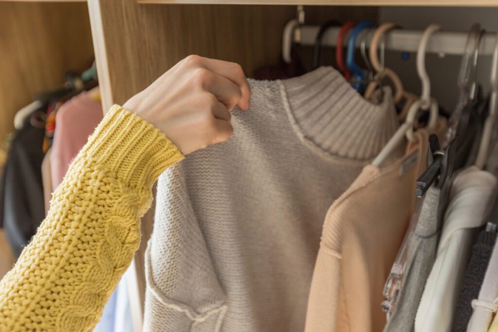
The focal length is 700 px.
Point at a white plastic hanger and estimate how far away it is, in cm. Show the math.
Pixel: (417, 104)
Endpoints: (379, 166), (438, 25)
Span in pixels = √((438 - 379)² + (166 - 25)²) = 153 px
Real span ≈ 19.8 cm
Depth = focal length × real span / span in pixels = 700 × 19.8 / 153 = 90.6 cm
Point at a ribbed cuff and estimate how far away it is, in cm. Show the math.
Pixel: (131, 148)
Endpoints: (95, 130), (168, 166)
Span in pixels = √((168 - 95)² + (166 - 130)²) = 81 px
Real span ≈ 8.4 cm
Depth = focal length × real span / span in pixels = 700 × 8.4 / 81 = 72.6 cm
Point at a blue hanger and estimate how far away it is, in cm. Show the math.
Pixel: (351, 55)
Endpoints: (355, 88), (358, 23)
Span in pixels = √((358 - 355)² + (88 - 23)²) = 65 px
Real span ≈ 9.2 cm
Depth = focal length × real span / span in pixels = 700 × 9.2 / 65 = 99.1 cm
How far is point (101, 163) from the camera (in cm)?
71.2
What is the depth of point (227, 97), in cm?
76.5
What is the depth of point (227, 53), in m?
1.019
